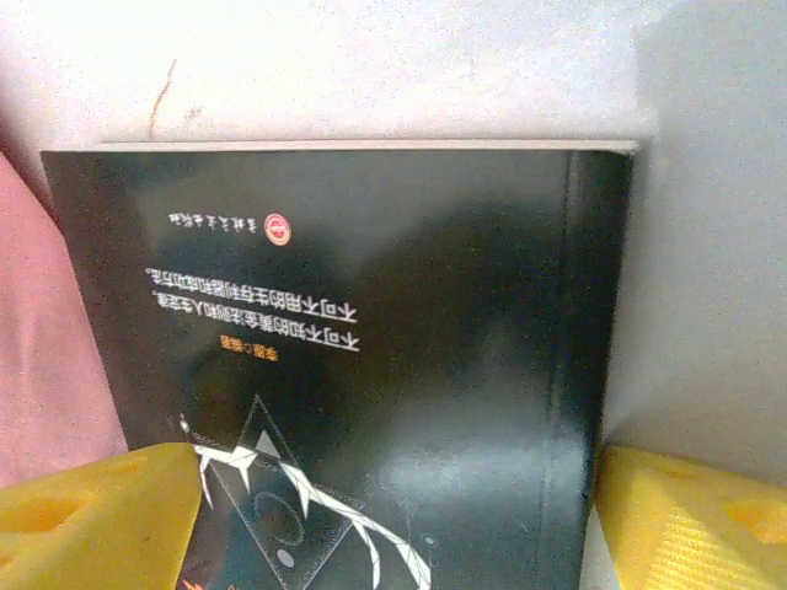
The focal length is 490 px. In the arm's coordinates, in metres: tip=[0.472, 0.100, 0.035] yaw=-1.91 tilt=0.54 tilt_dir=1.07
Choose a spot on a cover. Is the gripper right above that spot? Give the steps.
Cover: pixel (406, 369)
Going straight down, the gripper lands at: (406, 458)
Offset right in the picture ≈ -0.001 m
Offset up in the picture ≈ 0.020 m
Picture right, in the arm's axes = (cos(yaw), sin(yaw)) = (cos(-1.91), sin(-1.91)) = (-0.333, -0.943)
Picture up, in the arm's axes = (-sin(yaw), cos(yaw)) = (0.943, -0.333)
Move = offset right × picture right + offset up × picture up = -0.001 × (-0.333, -0.943) + 0.020 × (0.943, -0.333) = (0.019, -0.006) m
Goal = tip + move = (0.472, 0.100) + (0.019, -0.006) = (0.491, 0.094) m
Length of the move = √(0.019² + (-0.006)²) = 0.01992 m
Lined up (within 0.02 m)? 0.01992 < 0.02, so yes
